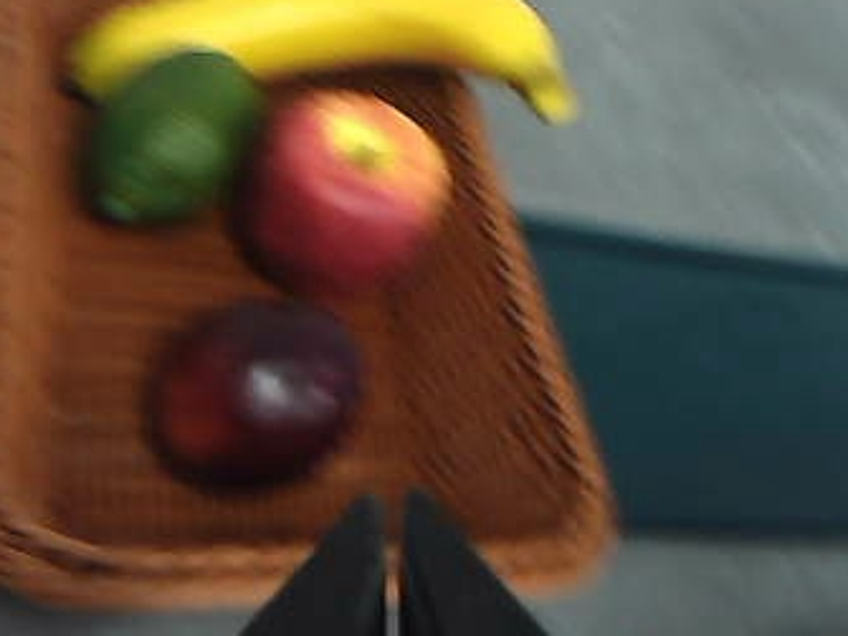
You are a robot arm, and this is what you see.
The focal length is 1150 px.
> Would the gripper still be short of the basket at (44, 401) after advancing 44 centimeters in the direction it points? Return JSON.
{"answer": false}
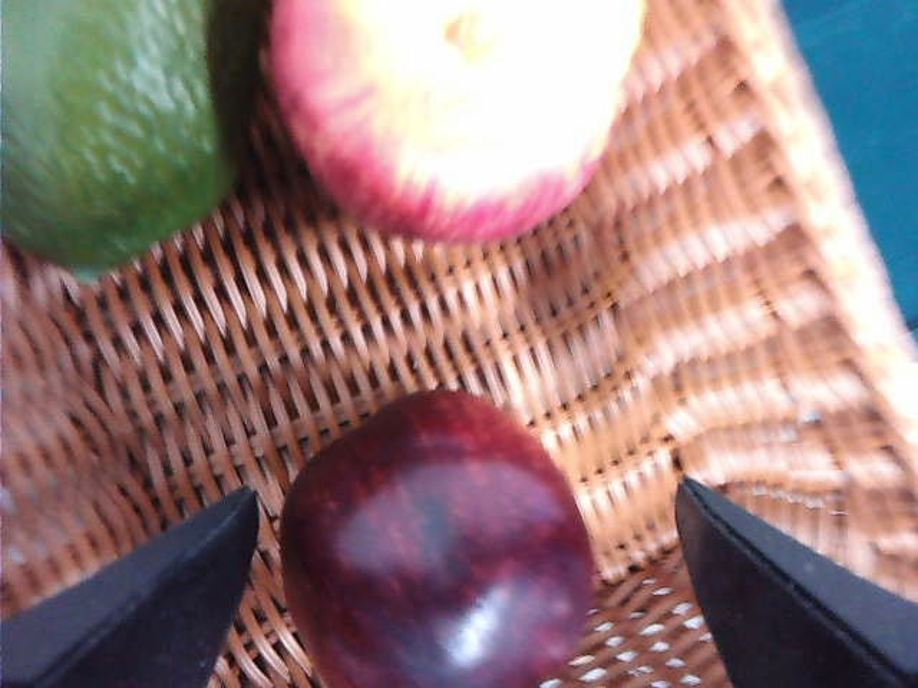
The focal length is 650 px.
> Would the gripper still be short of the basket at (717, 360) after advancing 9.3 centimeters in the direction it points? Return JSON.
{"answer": false}
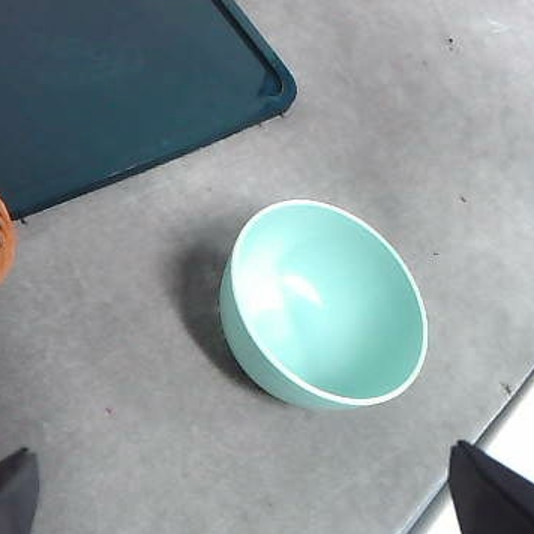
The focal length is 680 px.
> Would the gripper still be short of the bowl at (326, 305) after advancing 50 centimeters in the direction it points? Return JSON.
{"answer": false}
